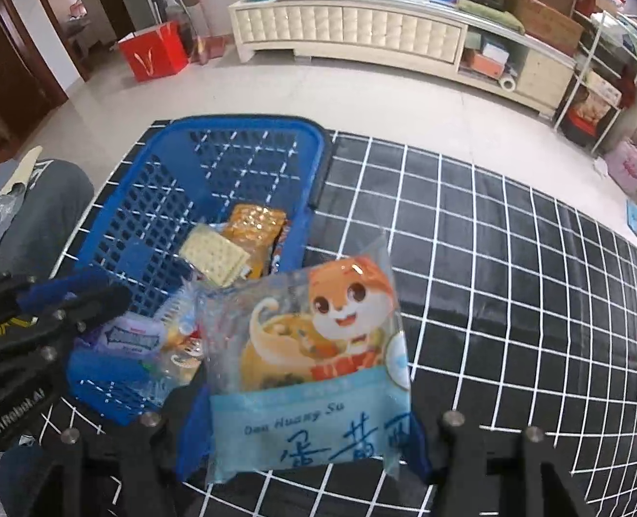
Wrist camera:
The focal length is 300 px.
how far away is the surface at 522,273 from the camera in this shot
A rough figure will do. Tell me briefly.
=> 28 centimetres, roughly.
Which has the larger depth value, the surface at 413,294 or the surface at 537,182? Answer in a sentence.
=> The farther one is the surface at 537,182.
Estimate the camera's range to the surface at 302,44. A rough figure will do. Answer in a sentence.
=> That's 119 centimetres.
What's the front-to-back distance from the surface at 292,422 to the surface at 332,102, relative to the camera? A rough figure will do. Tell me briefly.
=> Roughly 103 centimetres farther from the camera.
